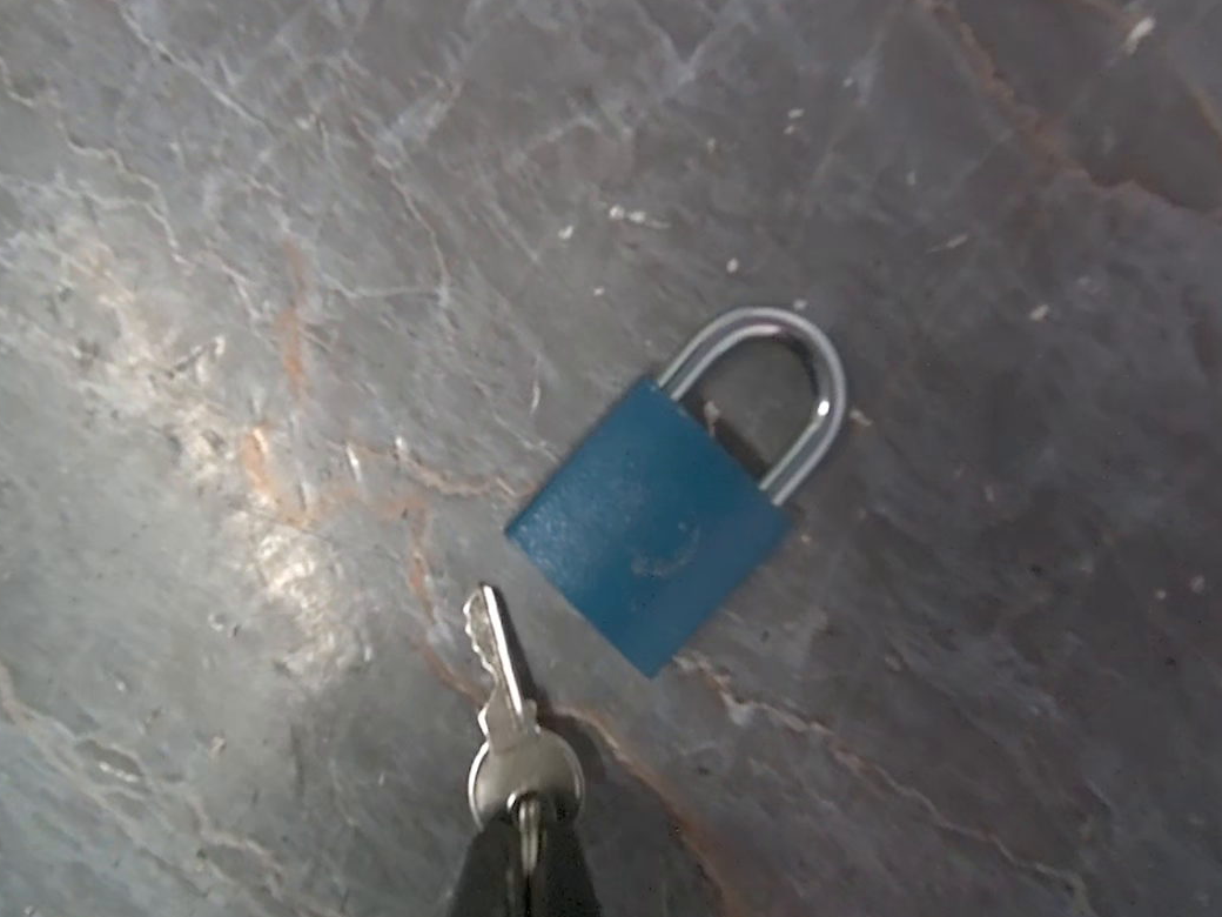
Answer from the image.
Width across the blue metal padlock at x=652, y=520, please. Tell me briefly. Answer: 24 millimeters or so.
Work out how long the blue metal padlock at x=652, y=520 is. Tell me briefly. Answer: It's 42 millimeters long.
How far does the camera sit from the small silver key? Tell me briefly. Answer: Approximately 101 millimeters.
